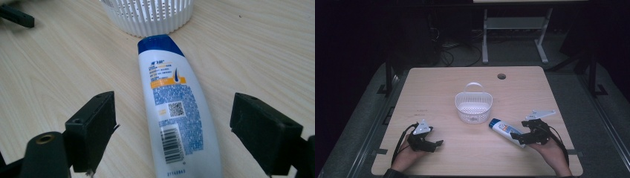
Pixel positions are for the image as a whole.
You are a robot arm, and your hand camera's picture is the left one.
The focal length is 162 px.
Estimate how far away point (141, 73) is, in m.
0.175
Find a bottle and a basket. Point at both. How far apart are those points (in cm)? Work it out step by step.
Bottle: pixel (175, 104), depth ≈ 14.6 cm
Basket: pixel (148, 15), depth ≈ 19.4 cm
Offset in the image plane ≈ 10.6 cm
Depth offset = 19.4 − 14.6 = 4.8 cm
Straight-line distance = √(offset in the image plane² + depth offset²) = √(10.6² + 4.8²) = 11.6 cm
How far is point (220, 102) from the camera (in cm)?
17.8
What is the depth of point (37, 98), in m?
0.212
